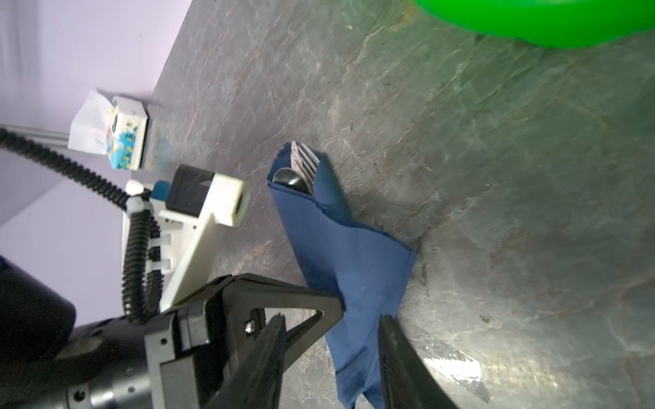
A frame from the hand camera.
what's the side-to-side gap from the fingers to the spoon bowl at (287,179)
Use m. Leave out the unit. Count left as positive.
+0.037
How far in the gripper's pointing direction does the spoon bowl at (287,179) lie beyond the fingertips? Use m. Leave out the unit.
0.132
